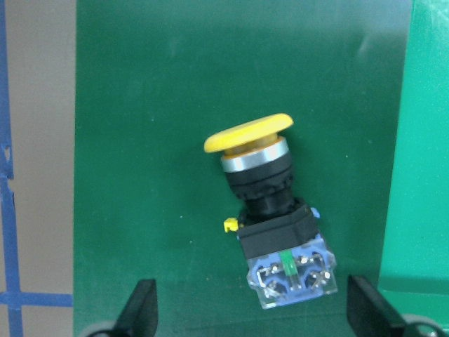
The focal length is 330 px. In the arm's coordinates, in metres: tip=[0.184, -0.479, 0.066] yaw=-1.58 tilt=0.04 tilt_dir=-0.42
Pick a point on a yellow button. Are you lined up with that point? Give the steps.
Yellow button: at (261, 128)
Going straight down, the gripper lands at: (249, 286)
Offset right in the image ≈ 0.004 m
Offset up in the image ≈ 0.076 m
Image right, in the arm's axes = (cos(yaw), sin(yaw)) = (cos(-1.58), sin(-1.58)) = (-0.009, -1.000)
Image up, in the arm's axes = (-sin(yaw), cos(yaw)) = (1.000, -0.009)
Move = offset right × image right + offset up × image up = 0.004 × (-0.009, -1.000) + 0.076 × (1.000, -0.009) = (0.076, -0.005) m
Target = tip + move = (0.184, -0.479) + (0.076, -0.005) = (0.260, -0.484) m
Length of the move = √(0.076² + (-0.005)²) = 0.076 m
Lined up (within 0.02 m)? 0.076 ≥ 0.02, so no
